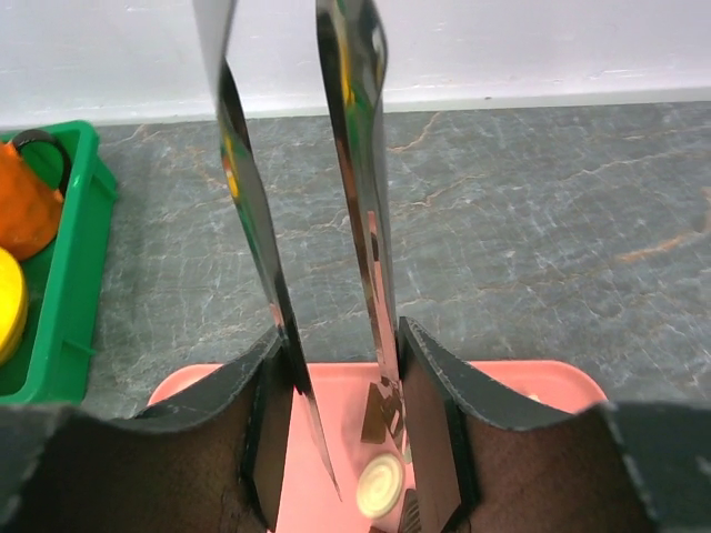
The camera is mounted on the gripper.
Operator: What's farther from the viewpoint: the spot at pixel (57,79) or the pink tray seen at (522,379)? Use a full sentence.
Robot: From the camera's viewpoint, the farther of the spot at pixel (57,79) and the pink tray seen at (522,379) is the spot at pixel (57,79).
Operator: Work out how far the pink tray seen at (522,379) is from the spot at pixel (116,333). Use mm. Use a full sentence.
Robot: The distance of the pink tray seen at (522,379) from the spot at pixel (116,333) is about 307 mm.
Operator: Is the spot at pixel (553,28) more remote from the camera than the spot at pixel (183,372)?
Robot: yes
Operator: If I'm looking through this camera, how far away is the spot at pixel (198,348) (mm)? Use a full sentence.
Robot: The camera sees the spot at pixel (198,348) at a depth of 330 mm.
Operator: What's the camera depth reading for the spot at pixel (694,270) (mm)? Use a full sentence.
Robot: The camera's distance to the spot at pixel (694,270) comes out to 321 mm.
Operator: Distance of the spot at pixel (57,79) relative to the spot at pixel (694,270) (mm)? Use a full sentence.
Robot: The actual distance between the spot at pixel (694,270) and the spot at pixel (57,79) is close to 605 mm.
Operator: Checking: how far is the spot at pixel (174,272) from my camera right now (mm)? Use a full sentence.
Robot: In camera coordinates, the spot at pixel (174,272) has a depth of 363 mm.
